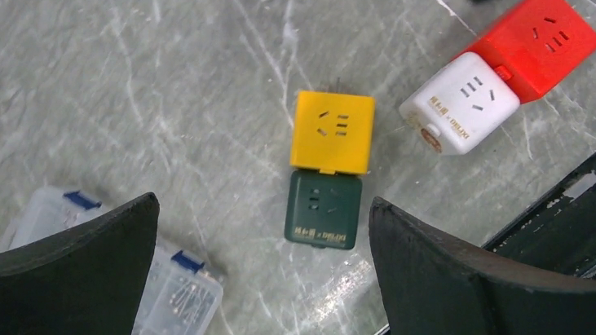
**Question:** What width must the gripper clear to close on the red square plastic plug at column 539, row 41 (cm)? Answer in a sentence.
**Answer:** To grasp the red square plastic plug at column 539, row 41, the gripper must open about 6.4cm.

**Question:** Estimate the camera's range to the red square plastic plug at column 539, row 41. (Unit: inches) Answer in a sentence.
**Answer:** The red square plastic plug at column 539, row 41 appears at a camera distance of 9.5in.

